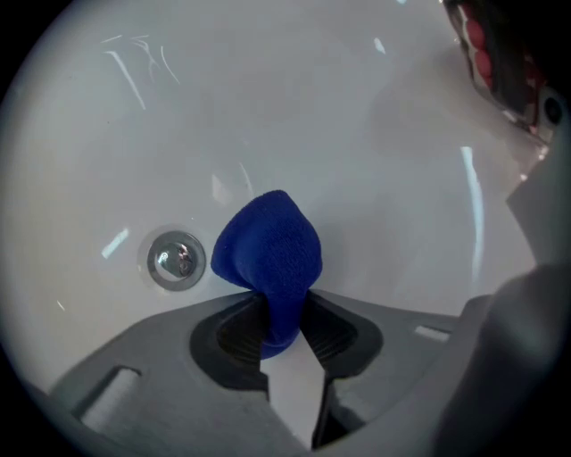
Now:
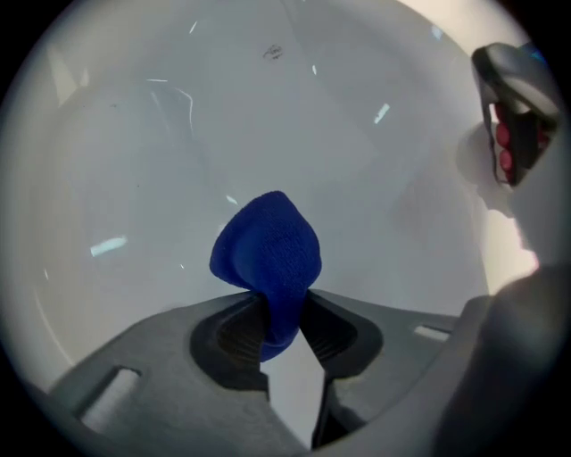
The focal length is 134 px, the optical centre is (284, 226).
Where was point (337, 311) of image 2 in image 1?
on the gripper
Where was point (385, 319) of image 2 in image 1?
on the gripper
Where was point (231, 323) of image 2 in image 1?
on the gripper
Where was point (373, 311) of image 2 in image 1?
on the gripper
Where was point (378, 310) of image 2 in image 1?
on the gripper
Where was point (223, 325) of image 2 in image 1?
on the gripper
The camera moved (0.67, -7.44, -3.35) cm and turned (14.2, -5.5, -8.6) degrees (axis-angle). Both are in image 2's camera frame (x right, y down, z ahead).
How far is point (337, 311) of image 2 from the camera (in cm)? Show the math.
In image 1: it moves with the camera, so can't triangulate
Depth by eye: about 6.0 cm
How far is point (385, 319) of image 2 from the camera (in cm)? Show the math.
In image 1: it moves with the camera, so can't triangulate
Depth by eye: about 4.5 cm
